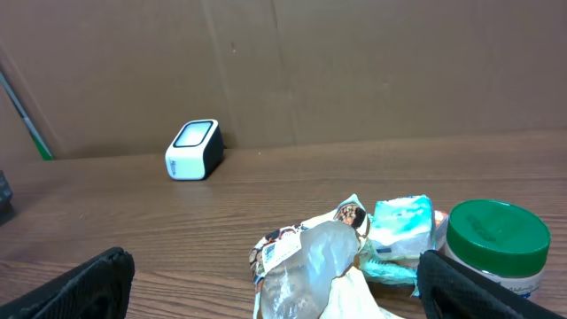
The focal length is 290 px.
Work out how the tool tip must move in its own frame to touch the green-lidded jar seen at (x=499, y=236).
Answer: 16.4 centimetres to the right, 7.1 centimetres down, 10.0 centimetres forward.
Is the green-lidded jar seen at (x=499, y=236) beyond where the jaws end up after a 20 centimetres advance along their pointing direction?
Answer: No.
